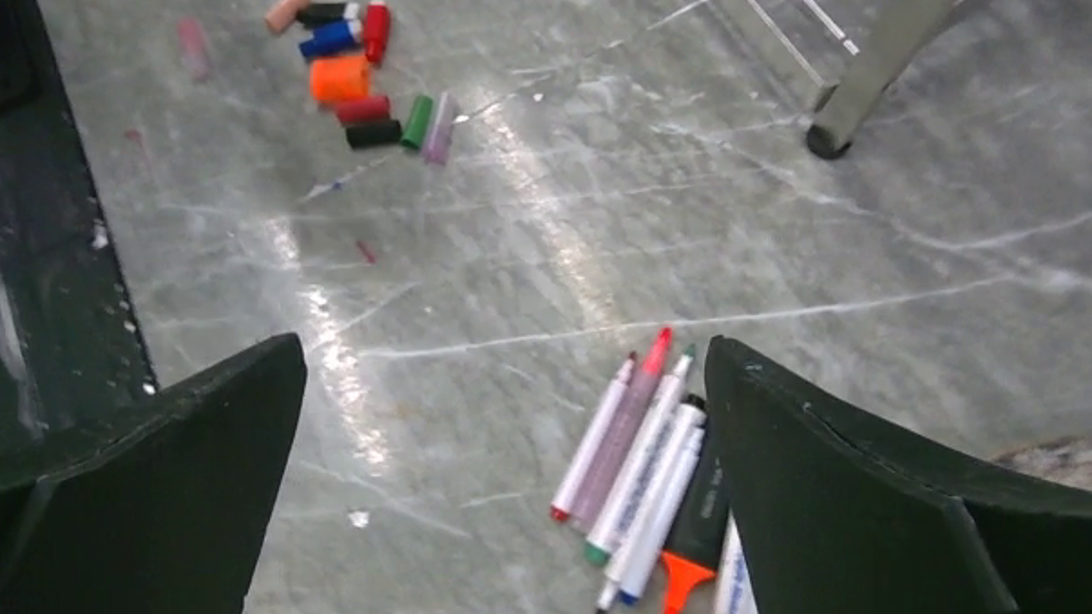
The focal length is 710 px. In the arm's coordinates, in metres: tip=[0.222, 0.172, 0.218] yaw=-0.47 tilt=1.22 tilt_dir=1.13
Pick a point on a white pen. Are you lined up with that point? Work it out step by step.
White pen: at (562, 504)
Spot straight below the gripper: (560, 447)
Gap right in the image ~ 0.001 m
Gap up in the image ~ -0.026 m
Image right, in the arm's axes = (cos(yaw), sin(yaw)) = (cos(-0.47), sin(-0.47)) = (0.892, -0.453)
Image up, in the arm's axes = (-sin(yaw), cos(yaw)) = (0.453, 0.892)
Move = gap right * image right + gap up * image up = 0.001 * (0.892, -0.453) + (-0.026) * (0.453, 0.892) = (-0.011, -0.024) m
Target = tip + move = (0.222, 0.172) + (-0.011, -0.024) = (0.211, 0.148) m
Distance to move = sqrt((-0.011)**2 + (-0.024)**2) = 0.026 m
Lined up (within 0.02 m)? 0.026 >= 0.02, so no
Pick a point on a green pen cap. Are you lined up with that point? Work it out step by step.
Green pen cap: at (422, 107)
Spot straight below the gripper: (560, 447)
Gap right in the image ~ -0.074 m
Gap up in the image ~ 0.186 m
Image right, in the arm's axes = (cos(yaw), sin(yaw)) = (cos(-0.47), sin(-0.47)) = (0.892, -0.453)
Image up, in the arm's axes = (-sin(yaw), cos(yaw)) = (0.453, 0.892)
Move = gap right * image right + gap up * image up = -0.074 * (0.892, -0.453) + 0.186 * (0.453, 0.892) = (0.018, 0.199) m
Target = tip + move = (0.222, 0.172) + (0.018, 0.199) = (0.240, 0.371) m
Distance to move = sqrt(0.018**2 + 0.199**2) = 0.200 m
Lined up (within 0.02 m)? 0.200 >= 0.02, so no
